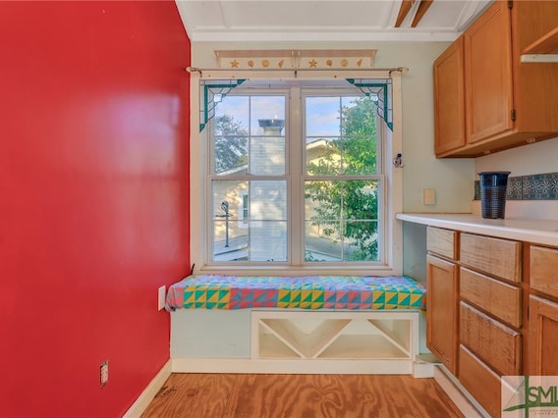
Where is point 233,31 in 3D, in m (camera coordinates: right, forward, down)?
(-0.34, 2.16, -1.35)

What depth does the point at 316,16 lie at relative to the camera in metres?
2.05

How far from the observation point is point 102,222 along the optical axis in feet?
3.96

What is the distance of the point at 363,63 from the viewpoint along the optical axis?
210 cm

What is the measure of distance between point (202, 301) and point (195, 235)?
57cm

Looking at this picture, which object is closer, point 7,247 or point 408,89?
point 7,247

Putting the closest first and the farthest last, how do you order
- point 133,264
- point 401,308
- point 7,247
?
1. point 7,247
2. point 133,264
3. point 401,308

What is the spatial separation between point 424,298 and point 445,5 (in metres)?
1.99

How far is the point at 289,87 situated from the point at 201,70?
0.67 metres

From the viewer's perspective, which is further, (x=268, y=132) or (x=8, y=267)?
(x=268, y=132)

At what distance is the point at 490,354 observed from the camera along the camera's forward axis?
1164 millimetres

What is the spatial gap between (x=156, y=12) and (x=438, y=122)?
78.3 inches

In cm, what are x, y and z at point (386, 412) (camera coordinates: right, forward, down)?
(57, 147, 107)

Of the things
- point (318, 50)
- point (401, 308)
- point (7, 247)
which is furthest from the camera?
point (318, 50)

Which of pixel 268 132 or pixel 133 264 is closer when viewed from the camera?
pixel 133 264

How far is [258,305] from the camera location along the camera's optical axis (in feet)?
5.90

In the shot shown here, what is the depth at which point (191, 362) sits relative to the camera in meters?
1.87

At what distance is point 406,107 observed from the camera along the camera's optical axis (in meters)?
2.13

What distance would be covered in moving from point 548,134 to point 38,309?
90.5 inches

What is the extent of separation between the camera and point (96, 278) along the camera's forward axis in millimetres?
1169

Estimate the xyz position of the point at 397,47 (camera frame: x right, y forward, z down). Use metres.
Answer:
(0.91, 2.14, -1.24)

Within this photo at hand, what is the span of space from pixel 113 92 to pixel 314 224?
62.1 inches

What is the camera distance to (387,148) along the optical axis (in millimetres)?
2225
